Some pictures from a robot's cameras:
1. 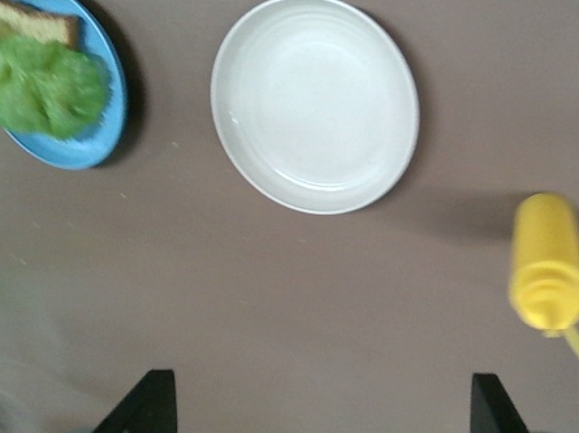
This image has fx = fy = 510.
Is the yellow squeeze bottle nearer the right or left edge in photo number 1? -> right
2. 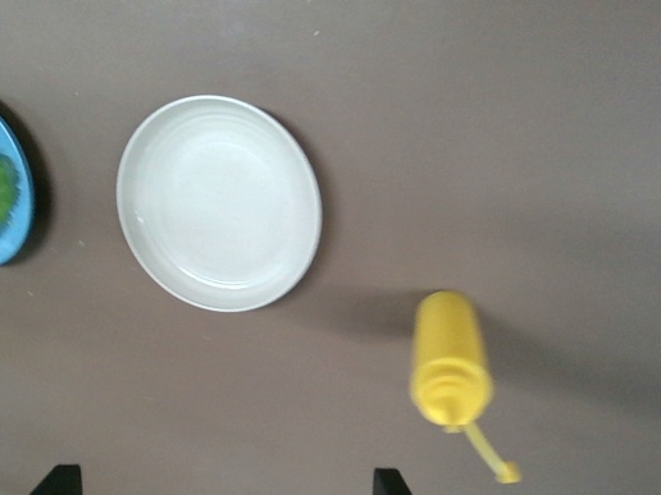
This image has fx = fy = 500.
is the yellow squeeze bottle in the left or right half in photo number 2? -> right
